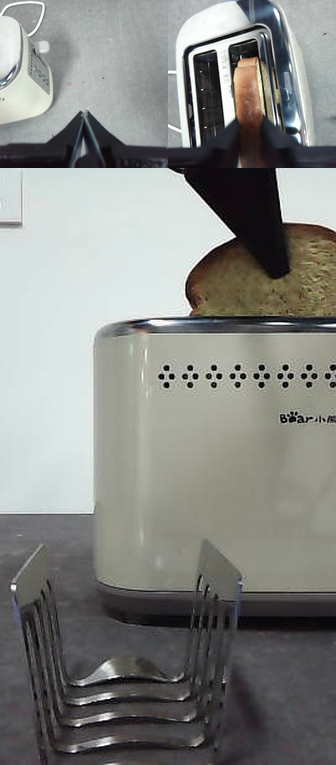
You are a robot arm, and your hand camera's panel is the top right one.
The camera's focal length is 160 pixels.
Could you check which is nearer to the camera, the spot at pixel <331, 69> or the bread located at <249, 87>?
the bread located at <249, 87>
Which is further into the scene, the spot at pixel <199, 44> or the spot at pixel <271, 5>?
the spot at pixel <199, 44>
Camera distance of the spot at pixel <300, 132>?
15.5 cm
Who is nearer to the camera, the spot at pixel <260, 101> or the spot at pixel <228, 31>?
the spot at pixel <260, 101>
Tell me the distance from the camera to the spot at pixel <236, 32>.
18.3 cm
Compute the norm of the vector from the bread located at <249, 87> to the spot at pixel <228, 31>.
10.6 cm
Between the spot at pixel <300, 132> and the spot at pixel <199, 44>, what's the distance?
15.6 cm
